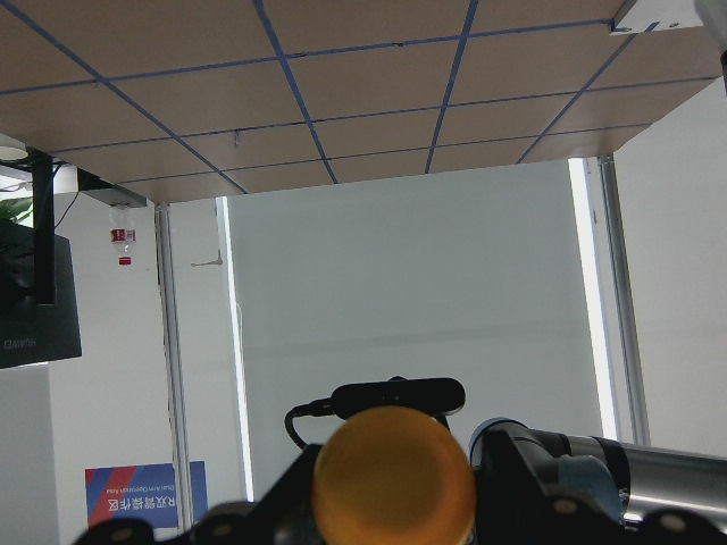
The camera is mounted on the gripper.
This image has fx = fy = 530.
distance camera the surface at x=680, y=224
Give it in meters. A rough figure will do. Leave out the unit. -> 2.6
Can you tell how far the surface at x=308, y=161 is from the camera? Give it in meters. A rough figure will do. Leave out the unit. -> 1.2
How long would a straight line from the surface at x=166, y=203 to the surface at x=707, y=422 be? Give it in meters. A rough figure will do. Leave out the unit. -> 2.6
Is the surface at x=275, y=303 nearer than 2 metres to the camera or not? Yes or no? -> No.
